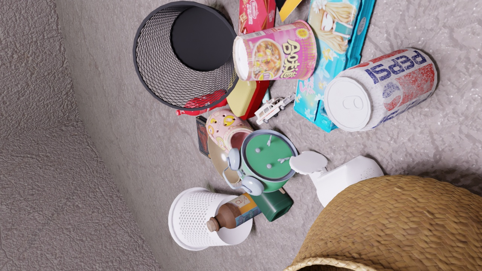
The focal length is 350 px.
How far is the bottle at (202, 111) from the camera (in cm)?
84.5
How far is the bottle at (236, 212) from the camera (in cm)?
89.8
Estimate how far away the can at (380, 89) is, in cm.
43.3
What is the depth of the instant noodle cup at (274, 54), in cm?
55.1
